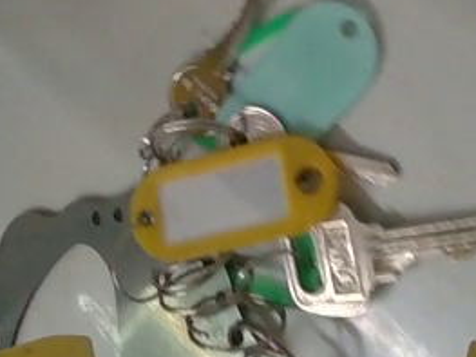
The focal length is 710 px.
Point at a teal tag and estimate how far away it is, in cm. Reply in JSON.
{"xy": [315, 71], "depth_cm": 15.6}
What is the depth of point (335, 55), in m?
0.153
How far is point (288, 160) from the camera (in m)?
0.154
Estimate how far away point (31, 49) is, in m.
0.214
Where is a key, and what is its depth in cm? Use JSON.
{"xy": [198, 89], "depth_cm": 17.5}
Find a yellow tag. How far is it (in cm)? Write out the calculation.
Position in the image: (266, 189)
Opposite edges: (223, 151), (247, 244)
Size in pixels = √((247 - 223)² + (244 - 151)²) = 96 px
Actual size ≈ 2.1 cm
Distance = focal length × actual size / size in pixels = 710 × 2.1 / 96 = 15.5 cm
